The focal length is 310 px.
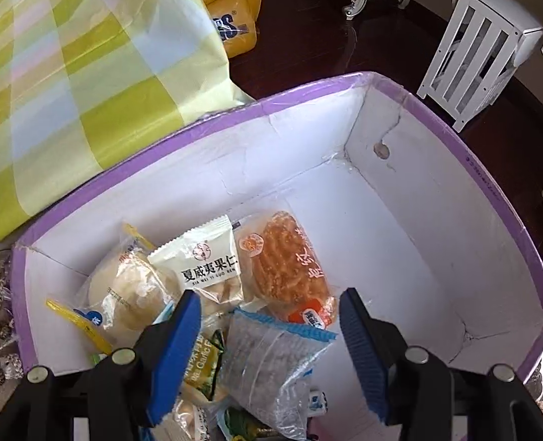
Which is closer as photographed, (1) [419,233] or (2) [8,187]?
(2) [8,187]

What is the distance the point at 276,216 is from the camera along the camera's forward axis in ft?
0.813

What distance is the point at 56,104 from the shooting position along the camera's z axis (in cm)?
17.0

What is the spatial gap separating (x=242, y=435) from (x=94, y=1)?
398 mm

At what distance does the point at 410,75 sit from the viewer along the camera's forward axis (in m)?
1.102

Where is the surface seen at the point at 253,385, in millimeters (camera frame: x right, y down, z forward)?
(-11, 106, 179)

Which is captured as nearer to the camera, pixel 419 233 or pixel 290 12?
pixel 419 233

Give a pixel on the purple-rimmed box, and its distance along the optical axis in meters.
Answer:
[499,210], 0.181 meters

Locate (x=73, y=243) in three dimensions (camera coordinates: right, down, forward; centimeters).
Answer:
(-15.0, 1.8, 20.0)

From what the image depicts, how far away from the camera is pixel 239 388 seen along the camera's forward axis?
0.596 feet

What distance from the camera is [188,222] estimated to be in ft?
0.903

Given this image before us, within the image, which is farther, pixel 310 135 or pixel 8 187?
pixel 310 135

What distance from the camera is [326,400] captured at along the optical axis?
8.82 inches

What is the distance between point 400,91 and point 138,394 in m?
0.246

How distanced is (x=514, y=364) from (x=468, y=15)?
98.2cm

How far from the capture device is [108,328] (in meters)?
0.186

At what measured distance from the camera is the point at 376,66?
1.108m

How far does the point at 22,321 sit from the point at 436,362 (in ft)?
0.699
